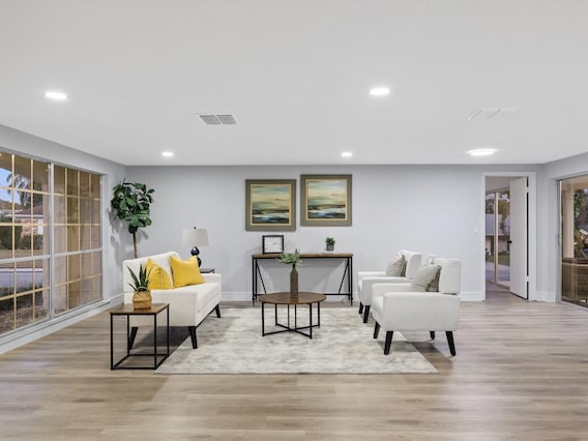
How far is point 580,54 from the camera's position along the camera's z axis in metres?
2.43

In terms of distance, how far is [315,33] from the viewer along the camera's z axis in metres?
2.21

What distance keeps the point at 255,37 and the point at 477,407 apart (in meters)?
2.77

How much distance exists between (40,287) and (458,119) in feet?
16.3

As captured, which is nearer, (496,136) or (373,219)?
(496,136)

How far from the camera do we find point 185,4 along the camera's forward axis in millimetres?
1922

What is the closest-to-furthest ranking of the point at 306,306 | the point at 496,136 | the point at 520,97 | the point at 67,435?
the point at 67,435 < the point at 520,97 < the point at 496,136 < the point at 306,306

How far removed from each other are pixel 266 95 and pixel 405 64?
1.14 metres

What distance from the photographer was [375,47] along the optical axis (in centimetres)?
236

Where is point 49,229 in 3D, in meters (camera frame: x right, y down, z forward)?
(-2.95, 0.11, 5.07)

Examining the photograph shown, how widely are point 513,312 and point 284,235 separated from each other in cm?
368

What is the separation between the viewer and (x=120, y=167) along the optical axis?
695 centimetres

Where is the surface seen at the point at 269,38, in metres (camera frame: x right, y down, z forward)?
(-0.13, -0.99, 2.27)

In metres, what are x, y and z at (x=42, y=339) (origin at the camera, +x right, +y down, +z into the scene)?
(-2.81, 1.33, 4.71)

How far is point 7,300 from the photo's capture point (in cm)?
441

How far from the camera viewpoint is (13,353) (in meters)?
4.17

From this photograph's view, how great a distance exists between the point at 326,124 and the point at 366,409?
2.68 metres

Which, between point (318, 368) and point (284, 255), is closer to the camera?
point (318, 368)

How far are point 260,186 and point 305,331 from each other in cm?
301

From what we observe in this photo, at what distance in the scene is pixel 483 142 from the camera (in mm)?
5116

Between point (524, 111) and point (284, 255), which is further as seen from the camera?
point (284, 255)

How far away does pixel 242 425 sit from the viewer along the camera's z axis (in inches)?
103

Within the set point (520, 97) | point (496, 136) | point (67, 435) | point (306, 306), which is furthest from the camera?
point (306, 306)
